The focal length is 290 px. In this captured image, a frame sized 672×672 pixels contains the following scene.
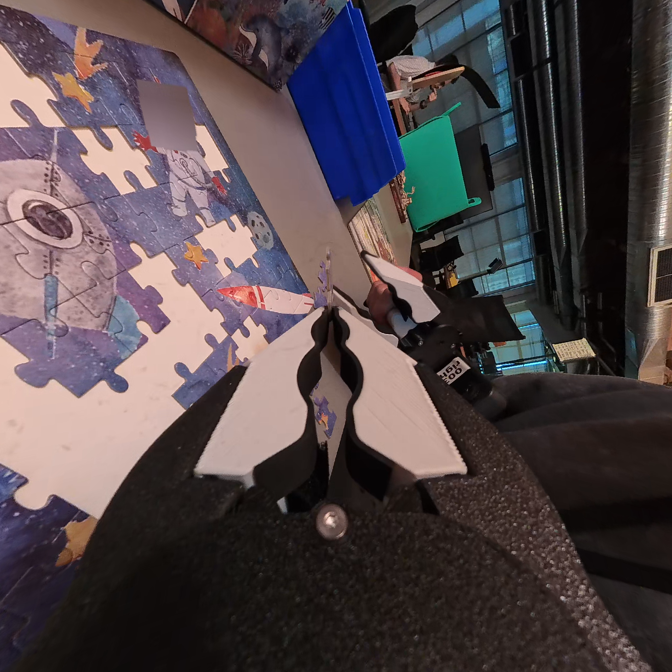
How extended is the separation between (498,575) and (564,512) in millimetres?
304

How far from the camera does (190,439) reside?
7.0cm

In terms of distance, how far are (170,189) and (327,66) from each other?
322 mm

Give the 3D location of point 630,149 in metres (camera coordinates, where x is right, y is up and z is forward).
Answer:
(2.902, 1.833, 2.813)

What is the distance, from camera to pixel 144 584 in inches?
1.72

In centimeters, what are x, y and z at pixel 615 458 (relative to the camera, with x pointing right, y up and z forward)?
(26.7, -11.7, 27.1)

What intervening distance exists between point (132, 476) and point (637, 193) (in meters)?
4.45

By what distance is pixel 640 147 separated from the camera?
2.69 m

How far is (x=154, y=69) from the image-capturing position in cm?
18.6

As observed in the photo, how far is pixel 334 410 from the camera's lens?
0.29 m

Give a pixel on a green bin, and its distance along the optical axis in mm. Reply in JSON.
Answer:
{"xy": [433, 177], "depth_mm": 1260}

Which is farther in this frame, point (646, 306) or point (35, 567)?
point (646, 306)

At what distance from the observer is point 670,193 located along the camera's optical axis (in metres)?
2.65

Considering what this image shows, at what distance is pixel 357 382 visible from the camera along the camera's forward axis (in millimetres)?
93

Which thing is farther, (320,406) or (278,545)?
(320,406)

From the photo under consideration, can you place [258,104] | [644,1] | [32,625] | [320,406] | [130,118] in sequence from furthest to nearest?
[644,1] → [258,104] → [320,406] → [130,118] → [32,625]

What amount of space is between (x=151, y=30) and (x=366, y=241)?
0.40 meters

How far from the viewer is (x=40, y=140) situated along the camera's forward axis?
0.12m
